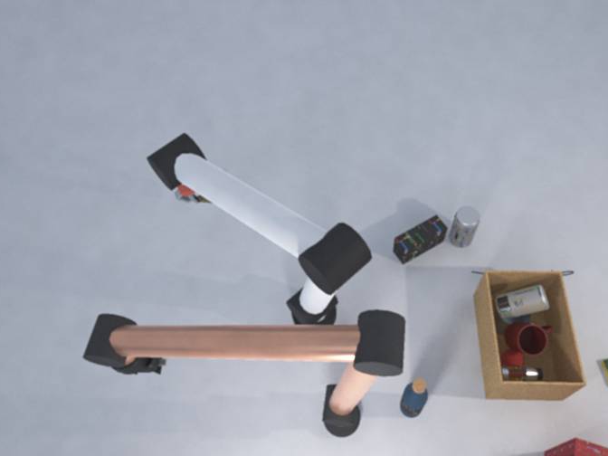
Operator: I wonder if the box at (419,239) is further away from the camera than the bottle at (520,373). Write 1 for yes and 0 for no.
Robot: 1
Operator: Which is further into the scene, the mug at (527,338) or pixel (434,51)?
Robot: Pixel (434,51).
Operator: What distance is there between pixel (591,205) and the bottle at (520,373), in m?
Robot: Roughly 0.67 m.
